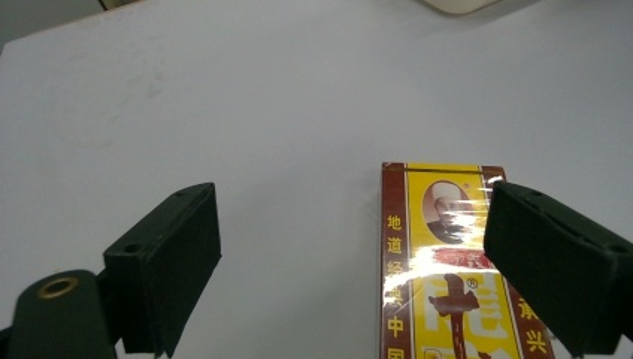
Operator: In this image, which is closer: the spot at pixel [327, 228] or the box located at [454, 269]? Format: JSON
Robot: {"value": "box located at [454, 269]"}
Operator: How far does the camera sit from the spot at pixel [581, 246]? Use millimetres. Roughly is fine. Format: JSON
Robot: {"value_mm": 64}
Operator: Compute the norm of the vector from the box located at [454, 269] to the spot at pixel [291, 250]. Use millimetres. Roughly is fine. Format: JSON
Robot: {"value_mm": 77}
